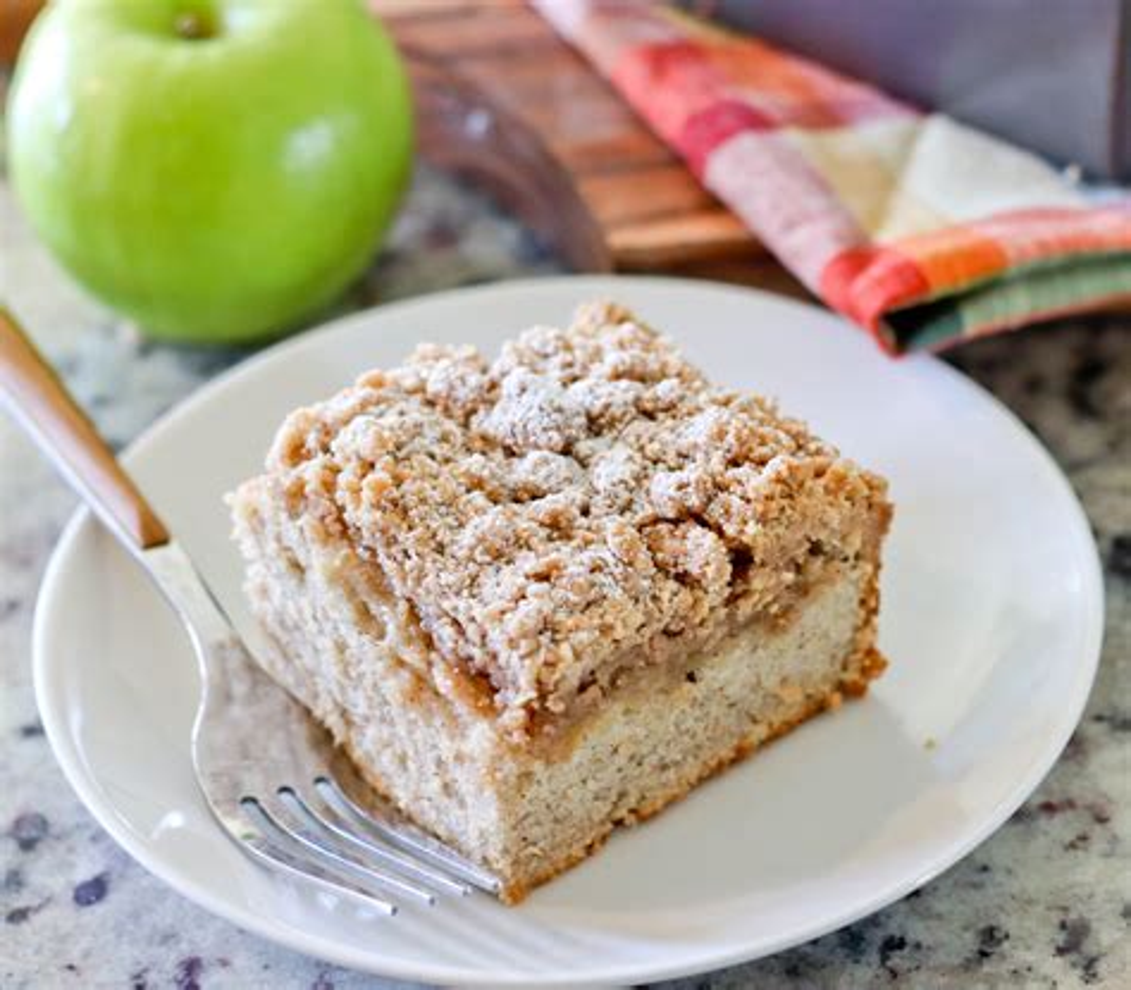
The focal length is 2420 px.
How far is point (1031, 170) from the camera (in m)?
0.52
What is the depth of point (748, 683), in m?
0.40
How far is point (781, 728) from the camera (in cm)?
41.5
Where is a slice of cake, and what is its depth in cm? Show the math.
Position in the image: (557, 583)
Edges: (246, 588), (876, 578)
Span in pixels = √((876 − 246)² + (588 − 578)²) = 630 px
Physical span ≈ 10.2 cm
Distance from the camera = focal length × physical span / span in pixels = 2420 × 10.2 / 630 = 39.2 cm
